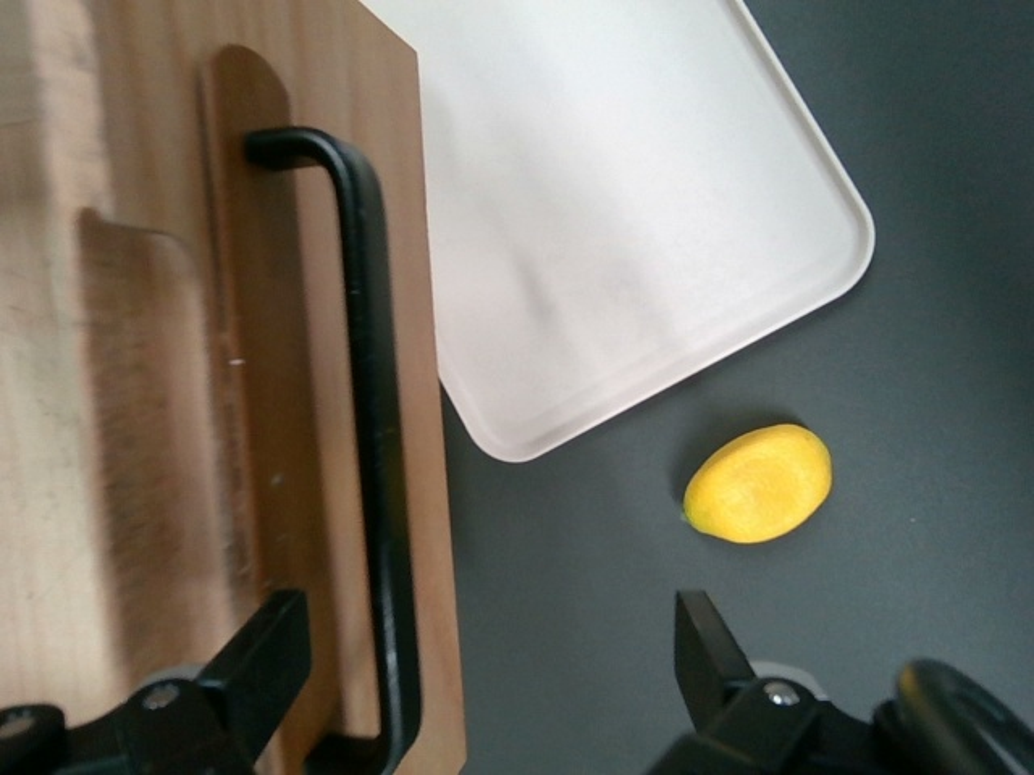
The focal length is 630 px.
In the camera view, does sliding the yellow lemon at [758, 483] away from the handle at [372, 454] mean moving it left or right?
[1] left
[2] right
[2]
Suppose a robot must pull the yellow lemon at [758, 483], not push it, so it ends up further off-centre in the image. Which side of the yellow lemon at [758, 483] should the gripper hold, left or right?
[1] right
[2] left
[1]
